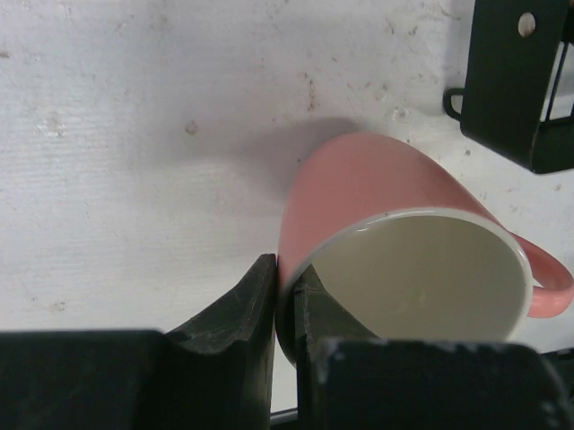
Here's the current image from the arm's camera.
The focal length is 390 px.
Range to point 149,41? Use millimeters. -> approx. 168 mm
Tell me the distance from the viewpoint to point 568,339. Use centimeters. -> approx. 38.6 cm
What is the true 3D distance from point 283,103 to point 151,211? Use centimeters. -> approx. 8.9 cm
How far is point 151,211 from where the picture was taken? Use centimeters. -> approx. 20.6 cm
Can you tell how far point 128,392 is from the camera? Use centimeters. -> approx. 3.1 cm
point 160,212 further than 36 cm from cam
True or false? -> false
